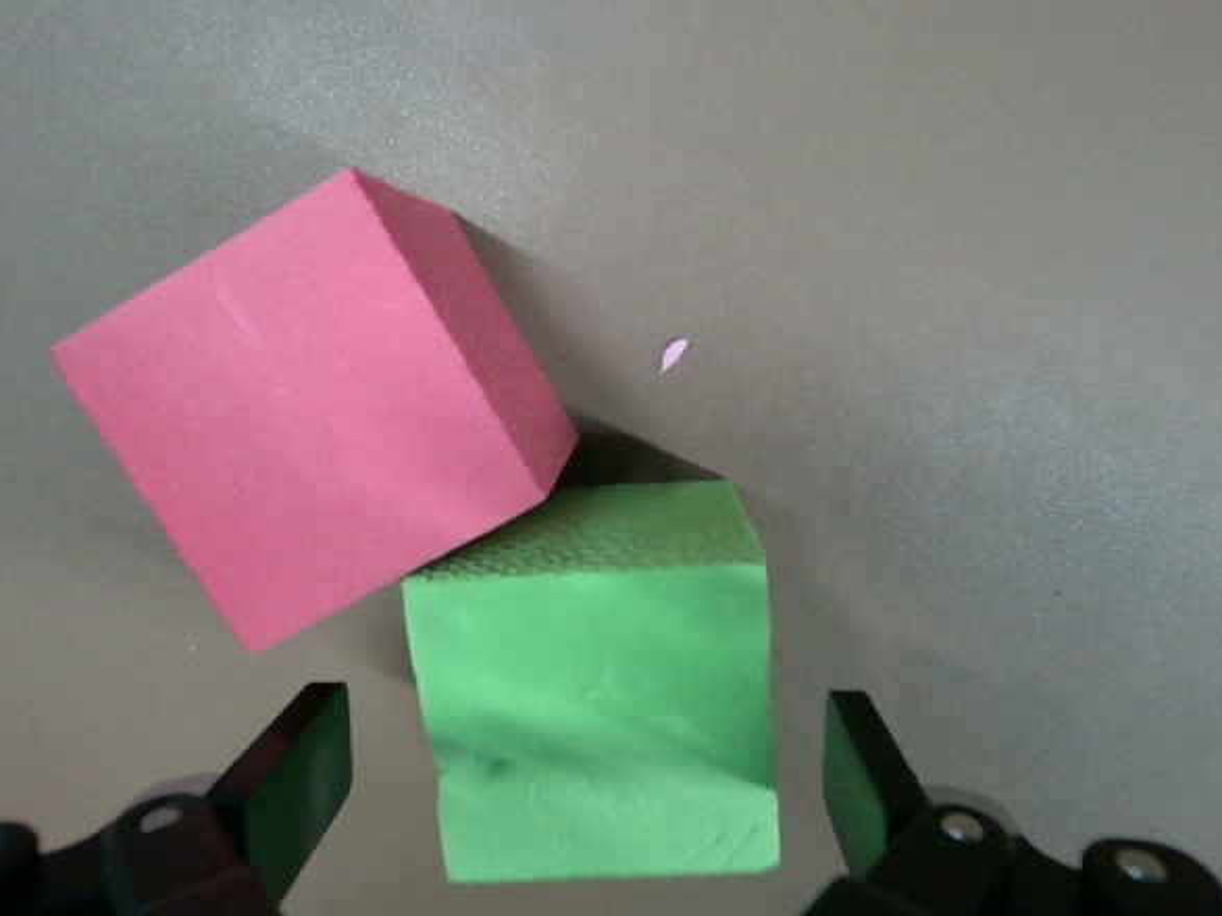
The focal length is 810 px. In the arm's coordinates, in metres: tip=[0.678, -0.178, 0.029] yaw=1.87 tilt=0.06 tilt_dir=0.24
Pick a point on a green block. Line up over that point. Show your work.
Green block: pixel (588, 644)
Where the gripper would land: (588, 730)
Gap right in the picture ≈ 0.002 m
Gap up in the picture ≈ 0.031 m
Picture right, in the arm's axes = (cos(yaw), sin(yaw)) = (cos(1.87), sin(1.87)) = (-0.295, 0.956)
Picture up, in the arm's axes = (-sin(yaw), cos(yaw)) = (-0.956, -0.295)
Move = gap right × picture right + gap up × picture up = 0.002 × (-0.295, 0.956) + 0.031 × (-0.956, -0.295) = (-0.030, -0.007) m
Goal = tip + move = (0.678, -0.178) + (-0.030, -0.007) = (0.648, -0.185) m
Length of the move = √((-0.030)² + (-0.007)²) = 0.031 m
Already lined up (within 0.02 m)? 0.031 ≥ 0.02, so no
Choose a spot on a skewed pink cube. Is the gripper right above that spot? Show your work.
Skewed pink cube: pixel (325, 404)
Where the gripper would land: (588, 730)
Gap right in the picture ≈ -0.038 m
Gap up in the picture ≈ 0.071 m
Picture right, in the arm's axes = (cos(yaw), sin(yaw)) = (cos(1.87), sin(1.87)) = (-0.295, 0.956)
Picture up, in the arm's axes = (-sin(yaw), cos(yaw)) = (-0.956, -0.295)
Move = gap right × picture right + gap up × picture up = -0.038 × (-0.295, 0.956) + 0.071 × (-0.956, -0.295) = (-0.057, -0.057) m
Goal = tip + move = (0.678, -0.178) + (-0.057, -0.057) = (0.621, -0.235) m
Length of the move = √((-0.057)² + (-0.057)²) = 0.081 m
Lined up (within 0.02 m)? 0.081 ≥ 0.02, so no
